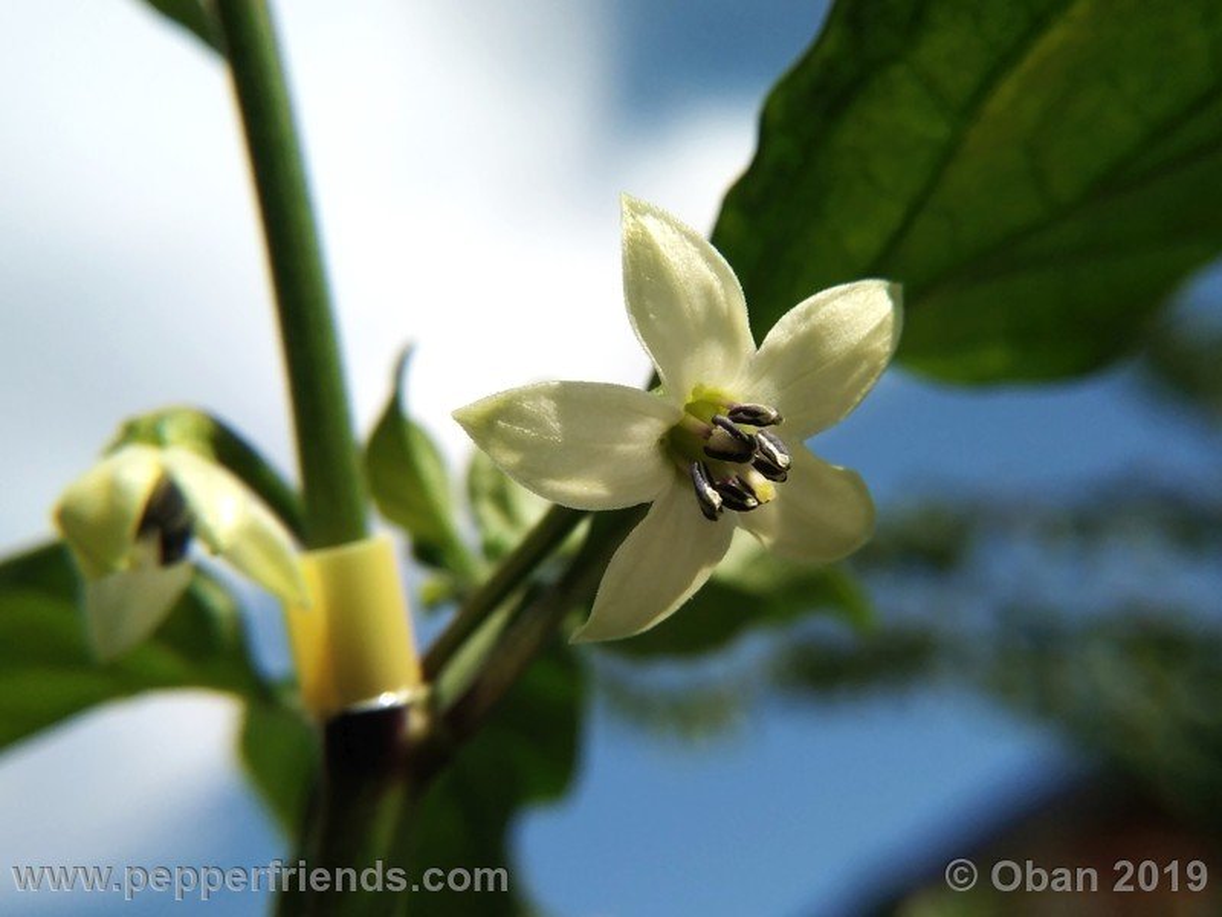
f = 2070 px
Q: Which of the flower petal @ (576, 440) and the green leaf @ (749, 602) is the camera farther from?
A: The green leaf.
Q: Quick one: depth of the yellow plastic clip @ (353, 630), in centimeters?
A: 11 centimeters.
